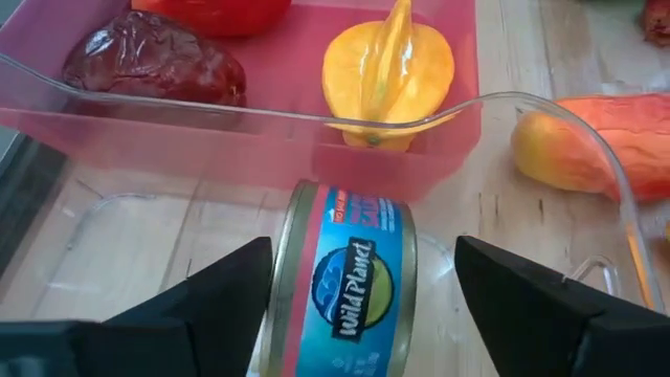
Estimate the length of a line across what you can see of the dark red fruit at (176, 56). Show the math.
Actual size ~ 8.0 cm
Edges: (76, 46), (240, 63)
Size in pixels = sqrt((240 - 76)**2 + (63 - 46)**2) = 165 px
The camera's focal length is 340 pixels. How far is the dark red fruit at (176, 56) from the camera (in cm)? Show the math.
Depth = focal length * actual size / size in pixels = 340 * 8.0 / 165 = 16.5 cm
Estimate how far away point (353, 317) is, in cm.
9.4
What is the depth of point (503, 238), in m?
0.19
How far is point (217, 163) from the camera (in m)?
0.18
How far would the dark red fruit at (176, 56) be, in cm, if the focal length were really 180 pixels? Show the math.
Depth = focal length * actual size / size in pixels = 180 * 8.0 / 165 = 8.7 cm
